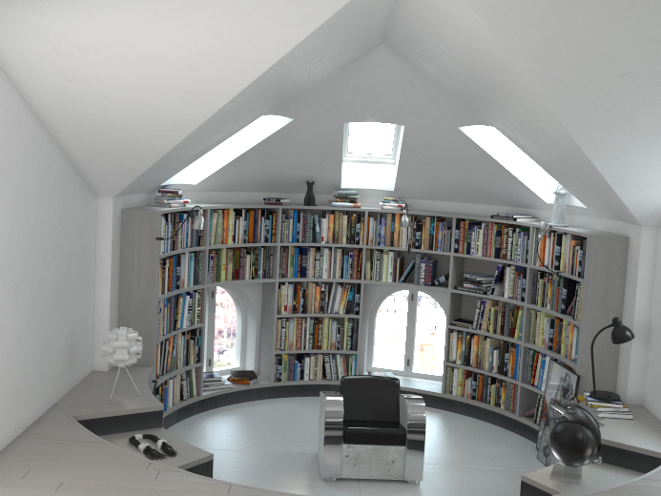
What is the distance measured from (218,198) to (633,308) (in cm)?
412

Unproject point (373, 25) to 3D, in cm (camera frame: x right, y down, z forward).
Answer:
(28, -145, 548)

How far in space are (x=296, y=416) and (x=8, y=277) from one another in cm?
397

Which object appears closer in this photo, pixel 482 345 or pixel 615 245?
pixel 615 245

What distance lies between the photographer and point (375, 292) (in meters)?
9.42

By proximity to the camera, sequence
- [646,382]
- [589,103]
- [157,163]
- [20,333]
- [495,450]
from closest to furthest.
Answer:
[589,103] → [20,333] → [157,163] → [646,382] → [495,450]

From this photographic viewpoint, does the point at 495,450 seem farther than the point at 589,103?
Yes

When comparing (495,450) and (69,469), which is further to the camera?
(495,450)

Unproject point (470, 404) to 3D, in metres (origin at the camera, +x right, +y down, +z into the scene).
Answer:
(1.43, 1.61, 8.76)

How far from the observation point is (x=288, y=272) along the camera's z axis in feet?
29.4

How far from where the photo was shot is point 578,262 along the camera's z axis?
24.7 feet

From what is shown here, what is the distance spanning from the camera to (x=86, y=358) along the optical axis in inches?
273

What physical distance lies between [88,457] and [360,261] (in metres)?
4.45

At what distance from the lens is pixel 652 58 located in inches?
174

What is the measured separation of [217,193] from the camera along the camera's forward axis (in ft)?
28.4

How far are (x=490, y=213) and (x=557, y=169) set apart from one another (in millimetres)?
1829

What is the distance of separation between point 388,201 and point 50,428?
450cm

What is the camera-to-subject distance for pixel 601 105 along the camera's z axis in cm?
495

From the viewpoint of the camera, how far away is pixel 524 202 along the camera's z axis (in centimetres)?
849

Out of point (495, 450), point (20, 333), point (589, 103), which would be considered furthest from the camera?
point (495, 450)

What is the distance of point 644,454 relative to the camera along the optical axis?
6.02 m

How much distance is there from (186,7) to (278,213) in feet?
15.4

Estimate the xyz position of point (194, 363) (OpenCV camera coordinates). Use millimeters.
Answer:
(-1334, 1131, 8255)
